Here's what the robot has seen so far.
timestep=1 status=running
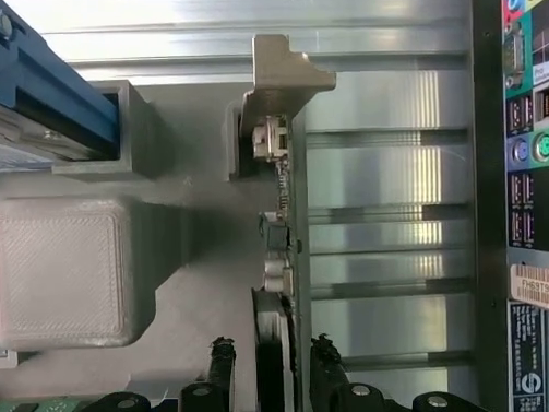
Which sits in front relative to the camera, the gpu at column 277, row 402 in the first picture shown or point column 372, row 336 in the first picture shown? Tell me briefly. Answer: the gpu at column 277, row 402 in the first picture shown
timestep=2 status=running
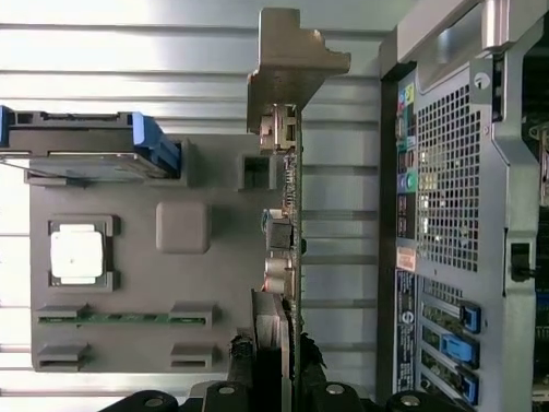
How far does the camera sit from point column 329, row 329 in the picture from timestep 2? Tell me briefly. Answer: About 384 mm from the camera.
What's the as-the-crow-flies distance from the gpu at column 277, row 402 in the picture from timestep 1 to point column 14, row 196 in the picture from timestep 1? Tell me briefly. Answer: Approximately 161 mm.
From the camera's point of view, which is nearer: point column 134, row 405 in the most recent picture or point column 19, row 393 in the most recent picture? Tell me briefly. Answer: That's point column 134, row 405 in the most recent picture.
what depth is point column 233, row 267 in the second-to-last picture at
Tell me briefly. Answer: Estimated at 217 mm.
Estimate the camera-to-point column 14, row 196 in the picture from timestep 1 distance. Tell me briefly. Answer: Depth: 206 mm.
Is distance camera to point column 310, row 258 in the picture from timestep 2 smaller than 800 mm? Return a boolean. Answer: true
